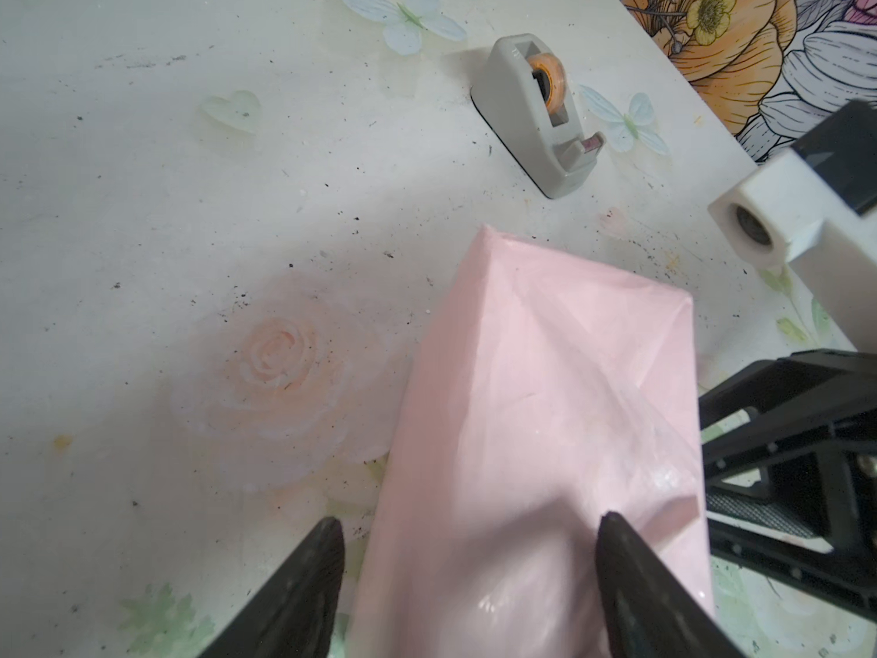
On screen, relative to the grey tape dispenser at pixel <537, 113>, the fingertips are lower.
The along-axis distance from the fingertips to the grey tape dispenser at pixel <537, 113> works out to 27.6 cm.
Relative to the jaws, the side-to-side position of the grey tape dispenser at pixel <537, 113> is 5.5 cm right.
